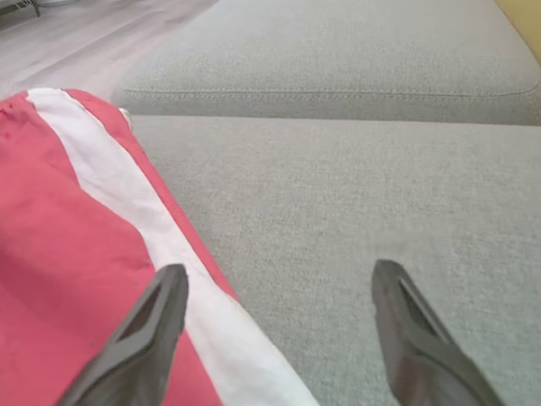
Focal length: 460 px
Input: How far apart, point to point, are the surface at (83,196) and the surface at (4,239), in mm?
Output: Straight line: 35 millimeters.
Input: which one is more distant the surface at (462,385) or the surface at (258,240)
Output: It's the surface at (258,240).
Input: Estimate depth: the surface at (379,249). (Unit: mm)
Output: That's 205 millimeters.
